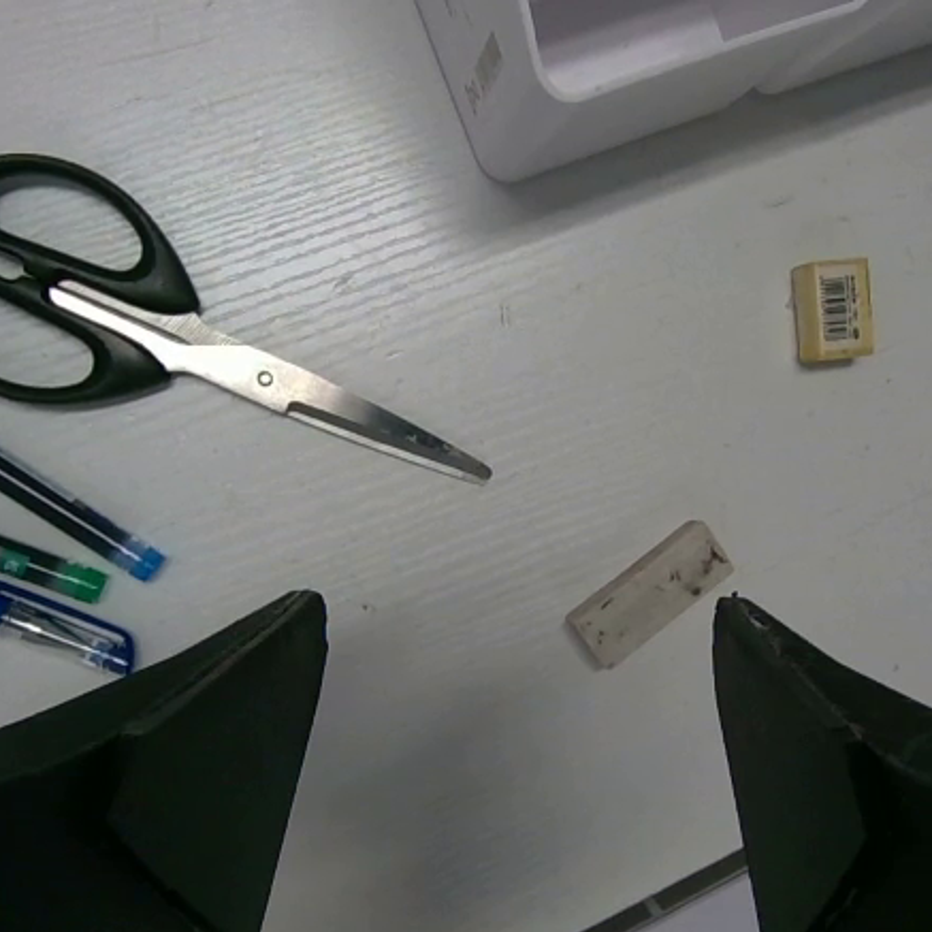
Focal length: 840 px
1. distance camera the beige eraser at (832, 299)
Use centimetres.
27.4
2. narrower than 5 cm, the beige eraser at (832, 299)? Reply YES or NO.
YES.
